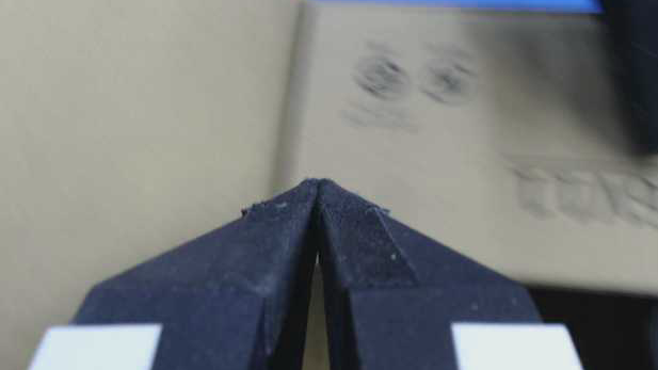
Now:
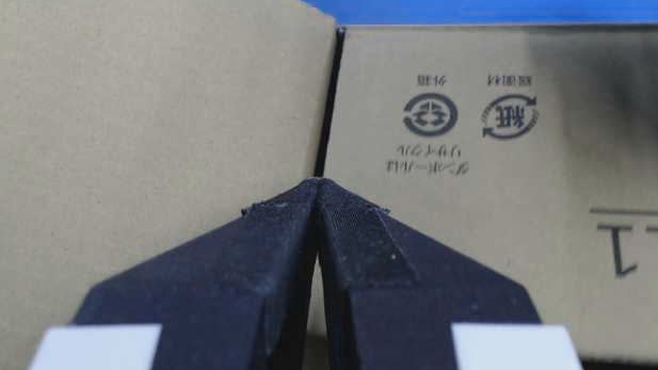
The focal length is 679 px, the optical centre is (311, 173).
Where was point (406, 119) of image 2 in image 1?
[358, 77]
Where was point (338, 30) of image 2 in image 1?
[304, 4]
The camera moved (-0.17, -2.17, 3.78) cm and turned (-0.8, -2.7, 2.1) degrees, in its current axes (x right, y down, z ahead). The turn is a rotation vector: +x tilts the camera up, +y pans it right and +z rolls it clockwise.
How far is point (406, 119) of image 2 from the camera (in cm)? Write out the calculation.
Same point in image 1: (358, 77)
Lens distortion: small
Without the rotation = (358, 77) rotated by (0.8, 2.7, -2.1) degrees = (387, 65)
Disparity in y = 65 - 119 = -54 px
Pixels from centre = 65 - 173 = -108 px
Depth = (focal length * move down - pixels from centre * move ahead) / disparity = (679 * (-2.17) - (-108) * 3.78) / (-54) = (-1473.43 - (-408.24)) / (-54) = -1065.19 / (-54) = 19.7 cm
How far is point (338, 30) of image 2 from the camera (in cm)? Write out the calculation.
Same point in image 1: (304, 4)
Lens distortion: small
Without the rotation = (304, 4) rotated by (0.8, 2.7, -2.1) degrees = (330, -6)
Disparity in y = -6 - 30 = -36 px
Pixels from centre = -6 - 173 = -179 px
Depth = (focal length * move down - pixels from centre * move ahead) / disparity = (679 * (-2.17) - (-179) * 3.78) / (-36) = (-1473.43 - (-676.62)) / (-36) = -796.81 / (-36) = 22.1 cm
